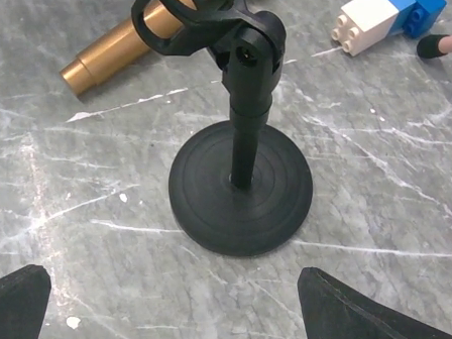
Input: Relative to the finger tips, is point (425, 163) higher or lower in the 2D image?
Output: Higher.
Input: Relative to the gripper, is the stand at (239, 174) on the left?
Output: Nope.
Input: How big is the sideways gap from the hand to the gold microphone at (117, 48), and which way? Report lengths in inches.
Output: 2.2 in left.
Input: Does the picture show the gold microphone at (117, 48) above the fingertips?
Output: Yep.
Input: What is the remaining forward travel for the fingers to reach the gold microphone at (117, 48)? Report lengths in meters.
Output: 0.275 m.
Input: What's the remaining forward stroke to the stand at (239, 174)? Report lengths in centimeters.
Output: 15.2 cm.
